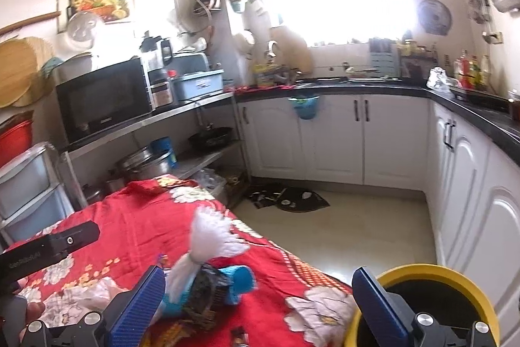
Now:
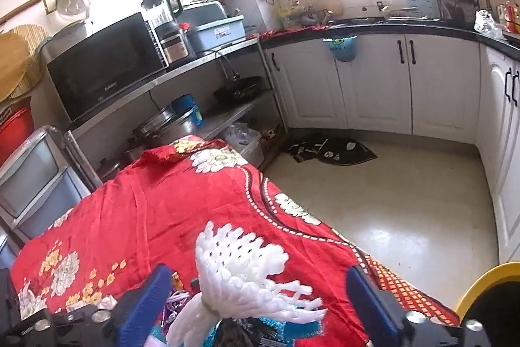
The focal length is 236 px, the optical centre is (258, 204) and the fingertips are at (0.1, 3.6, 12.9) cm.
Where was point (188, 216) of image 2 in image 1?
[170, 230]
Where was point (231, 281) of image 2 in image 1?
[208, 225]
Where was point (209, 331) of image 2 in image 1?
[189, 278]
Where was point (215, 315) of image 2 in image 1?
[195, 263]
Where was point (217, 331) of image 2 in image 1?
[194, 279]
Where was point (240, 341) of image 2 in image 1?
[206, 281]
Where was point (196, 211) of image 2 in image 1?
[176, 227]
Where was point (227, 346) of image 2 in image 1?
[199, 286]
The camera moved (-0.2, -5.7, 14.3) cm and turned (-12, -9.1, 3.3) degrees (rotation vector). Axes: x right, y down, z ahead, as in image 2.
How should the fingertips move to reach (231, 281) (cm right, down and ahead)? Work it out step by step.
In image 1: (208, 225)
Lens distortion: small
With the camera's turn undone = (208, 225) rotated by (12, 9.1, -3.3) degrees = (246, 177)
Shift in y = 177 - 281 = -104 px
Pixels from centre = 177 - 204 = -27 px
Depth = (focal length * move down - pixels from centre * move ahead) / shift = (236 * (-5.7) - (-27) * 14.3) / (-104) = (-1345.2 - (-386.1)) / (-104) = -959.1 / (-104) = 9.2 cm
Right of the camera = (x - centre x) * depth / focal length = (231 - 258) * 9.2 / 236 = -1.1 cm
Down from the camera = (y - centre y) * depth / focal length = (281 - 204) * 9.2 / 236 = 3.0 cm
From the fingertips = (right, down, depth) - fingertips = (-1.1, 3.0, 9.2) - (0.1, 3.6, 12.9) = (-1.2, -0.6, -3.7) cm
Between the fingers? maybe
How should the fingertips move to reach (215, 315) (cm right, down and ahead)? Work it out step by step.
In image 1: (195, 263)
Lens distortion: significant, but it mostly cancels in the depth
With the camera's turn undone = (195, 263) rotated by (12, 9.1, -3.3) degrees = (237, 214)
Shift in y = 214 - 315 = -101 px
Pixels from centre = 214 - 204 = 10 px
Depth = (focal length * move down - pixels from centre * move ahead) / shift = (236 * (-5.7) - 10 * 14.3) / (-101) = (-1345.2 - 143) / (-101) = -1488.2 / (-101) = 14.7 cm
Right of the camera: about -3.0 cm
Down from the camera: about 7.5 cm
From the fingertips = (right, down, depth) - fingertips = (-3.0, 7.5, 14.7) - (0.1, 3.6, 12.9) = (-3.1, 3.9, 1.8) cm
Between the fingers? no
